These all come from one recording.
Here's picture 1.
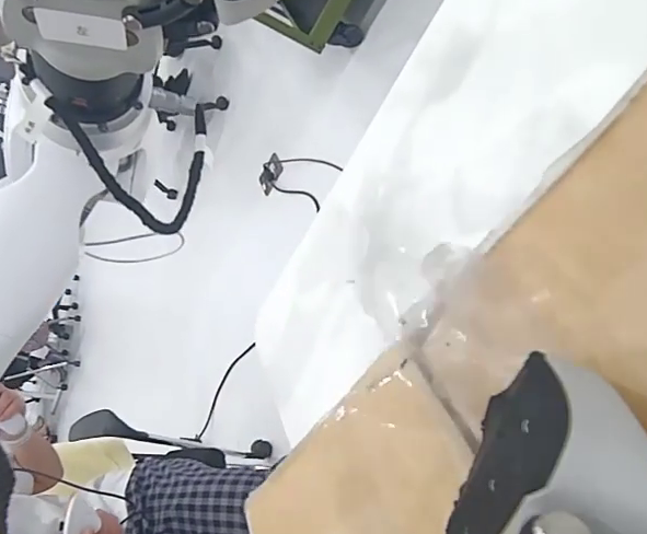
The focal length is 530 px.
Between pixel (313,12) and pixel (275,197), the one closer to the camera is pixel (313,12).
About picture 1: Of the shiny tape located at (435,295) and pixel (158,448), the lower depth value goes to the shiny tape located at (435,295).
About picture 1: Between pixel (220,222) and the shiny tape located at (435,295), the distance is 2.12 m.
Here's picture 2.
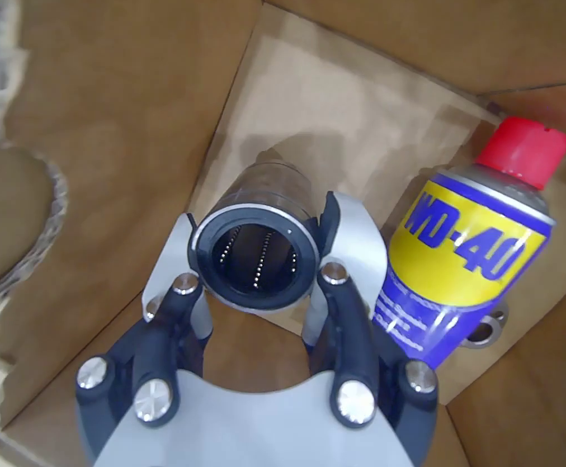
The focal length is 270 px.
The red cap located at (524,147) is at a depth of 0.12 m.
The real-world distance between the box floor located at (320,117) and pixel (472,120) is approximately 0.09 m.
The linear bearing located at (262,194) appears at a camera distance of 0.10 m.
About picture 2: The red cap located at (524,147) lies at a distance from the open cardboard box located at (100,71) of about 0.17 m.
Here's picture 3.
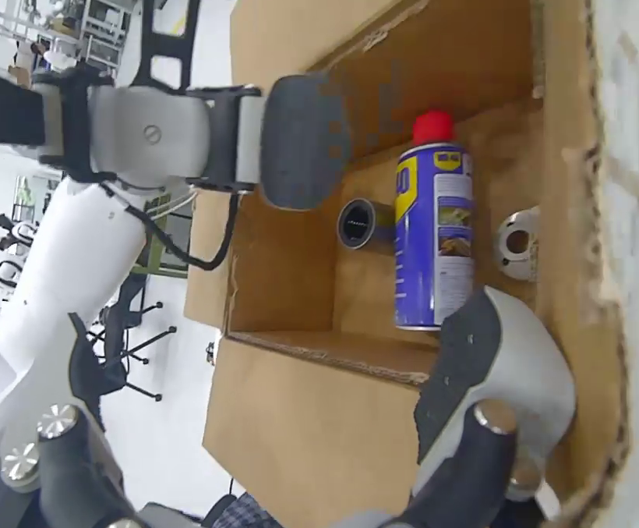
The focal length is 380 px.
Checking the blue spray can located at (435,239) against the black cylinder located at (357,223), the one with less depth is the blue spray can.
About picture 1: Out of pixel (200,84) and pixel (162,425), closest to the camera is pixel (162,425).
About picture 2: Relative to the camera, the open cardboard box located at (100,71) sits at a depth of 0.07 m.
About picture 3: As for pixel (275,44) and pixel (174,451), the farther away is pixel (174,451).
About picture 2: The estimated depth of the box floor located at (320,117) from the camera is 0.17 m.
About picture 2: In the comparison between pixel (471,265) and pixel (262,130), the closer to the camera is pixel (471,265).
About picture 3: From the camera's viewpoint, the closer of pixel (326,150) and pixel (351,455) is pixel (326,150).
